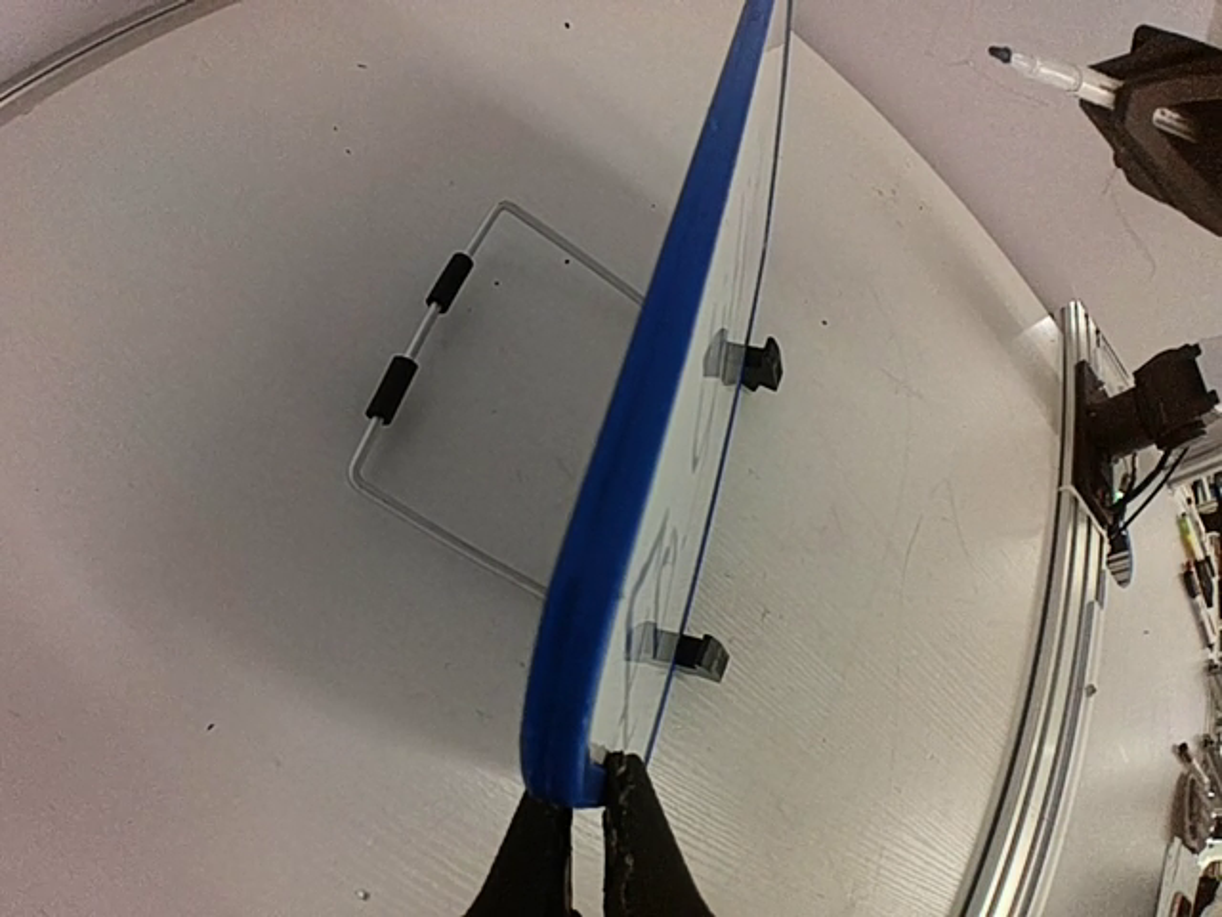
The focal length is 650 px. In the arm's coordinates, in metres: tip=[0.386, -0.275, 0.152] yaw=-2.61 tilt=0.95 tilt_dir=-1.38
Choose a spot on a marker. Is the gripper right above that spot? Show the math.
Marker: at (1089, 85)
Going straight down, the gripper lands at: (425, 742)
Error right in the picture ≈ 0.119 m
Error up in the picture ≈ 0.159 m
Picture right, in the arm's axes = (cos(yaw), sin(yaw)) = (cos(-2.61), sin(-2.61)) = (-0.862, -0.507)
Picture up, in the arm's axes = (-sin(yaw), cos(yaw)) = (0.507, -0.862)
Move = error right × picture right + error up × picture up = 0.119 × (-0.862, -0.507) + 0.159 × (0.507, -0.862) = (-0.022, -0.197) m
Target = tip + move = (0.386, -0.275) + (-0.022, -0.197) = (0.364, -0.472) m
Distance to move = √((-0.022)² + (-0.197)²) = 0.198 m
Lined up (within 0.02 m)? 0.198 ≥ 0.02, so no
